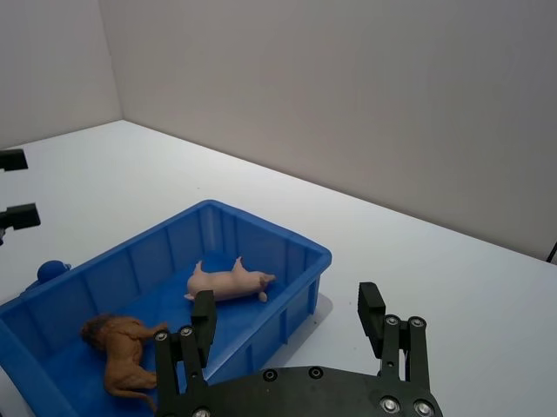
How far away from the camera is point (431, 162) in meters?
0.478

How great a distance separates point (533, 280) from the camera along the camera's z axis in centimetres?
40.2

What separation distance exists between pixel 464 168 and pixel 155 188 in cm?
48.5

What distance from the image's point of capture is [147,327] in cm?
33.9

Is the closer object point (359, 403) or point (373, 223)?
point (359, 403)

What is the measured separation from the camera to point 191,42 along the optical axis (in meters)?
0.652

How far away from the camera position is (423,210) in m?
0.514

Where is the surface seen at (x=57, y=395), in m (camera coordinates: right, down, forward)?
(-0.139, 0.118, 0.215)

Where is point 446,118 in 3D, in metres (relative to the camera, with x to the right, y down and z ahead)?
(0.219, -0.118, 0.443)

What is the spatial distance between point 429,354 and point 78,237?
0.462m

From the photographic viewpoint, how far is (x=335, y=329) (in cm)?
34.4

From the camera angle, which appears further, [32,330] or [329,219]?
[329,219]

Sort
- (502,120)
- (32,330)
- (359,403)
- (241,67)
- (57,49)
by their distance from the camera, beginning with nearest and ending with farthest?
(359,403), (32,330), (502,120), (241,67), (57,49)

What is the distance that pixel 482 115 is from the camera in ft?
1.364

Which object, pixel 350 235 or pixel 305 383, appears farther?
pixel 350 235

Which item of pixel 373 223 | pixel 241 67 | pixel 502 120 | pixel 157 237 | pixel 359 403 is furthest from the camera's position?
pixel 241 67

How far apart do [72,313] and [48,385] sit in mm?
102

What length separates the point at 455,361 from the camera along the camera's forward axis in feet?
1.027

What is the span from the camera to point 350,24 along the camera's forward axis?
0.467 metres

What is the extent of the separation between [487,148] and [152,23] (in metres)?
0.659

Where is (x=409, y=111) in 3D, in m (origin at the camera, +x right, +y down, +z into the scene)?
(0.181, -0.134, 0.468)

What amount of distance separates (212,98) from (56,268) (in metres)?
0.444

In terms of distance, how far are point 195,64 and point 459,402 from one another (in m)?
0.669
